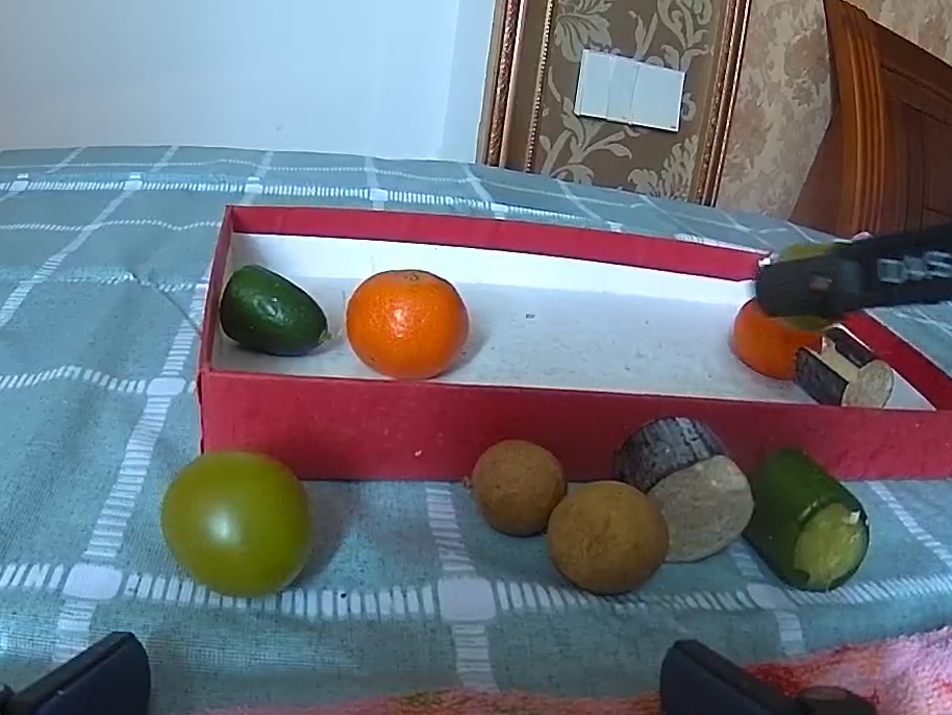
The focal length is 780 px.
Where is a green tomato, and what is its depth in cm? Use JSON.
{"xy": [232, 515], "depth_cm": 16.6}
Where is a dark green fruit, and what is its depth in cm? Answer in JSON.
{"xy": [268, 313], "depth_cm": 27.7}
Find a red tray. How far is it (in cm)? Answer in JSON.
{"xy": [597, 331], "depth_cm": 35.3}
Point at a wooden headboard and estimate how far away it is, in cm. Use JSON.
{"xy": [922, 148], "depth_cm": 110.4}
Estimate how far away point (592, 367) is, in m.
0.317
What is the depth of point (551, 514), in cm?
20.8
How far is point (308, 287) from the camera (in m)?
0.361
